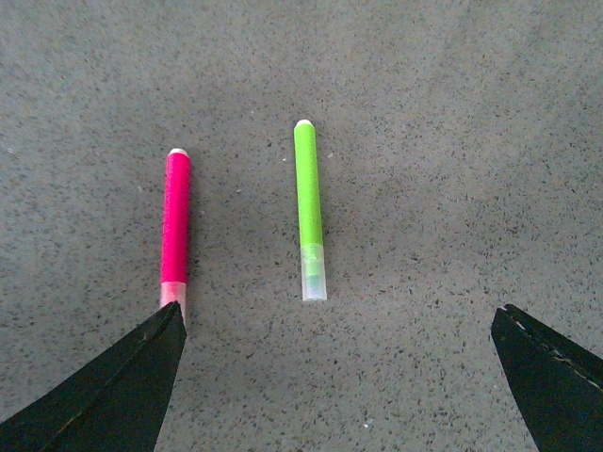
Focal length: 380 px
Checking the spot at pixel <421, 390> against the spot at pixel <554, 358>, the farther from the camera turns out to be the spot at pixel <421, 390>.
Looking at the spot at pixel <189, 326> and the spot at pixel <148, 36>, the camera sits closer to the spot at pixel <189, 326>.
The direct distance between the spot at pixel <554, 358> and the spot at pixel <189, 326> works out to 20.3 cm.
The distance between the camera and the spot at pixel <58, 152> comes out to 27.8 cm.
The spot at pixel <380, 357> and the spot at pixel <535, 44> are 29.7 cm apart.
